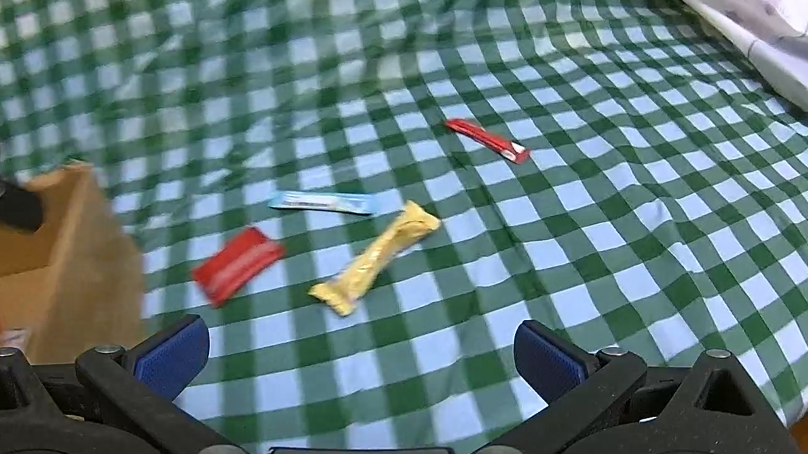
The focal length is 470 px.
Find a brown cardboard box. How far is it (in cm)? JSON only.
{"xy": [21, 268], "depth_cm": 40.1}
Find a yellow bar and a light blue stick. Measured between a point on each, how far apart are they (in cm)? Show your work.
Yellow bar: at (376, 258), depth ≈ 37.0 cm
Light blue stick: at (321, 202), depth ≈ 45.0 cm
Gap in the image plane ≈ 6.8 cm
Depth gap = 45.0 − 37.0 = 8.0 cm
Total distance = √(gap in the image plane² + depth gap²) = √(6.8² + 8.0²) = 10.5 cm
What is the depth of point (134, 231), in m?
0.468
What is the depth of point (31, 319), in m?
0.355
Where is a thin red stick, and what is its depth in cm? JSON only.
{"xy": [487, 140], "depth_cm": 47.7}
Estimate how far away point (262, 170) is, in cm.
50.3
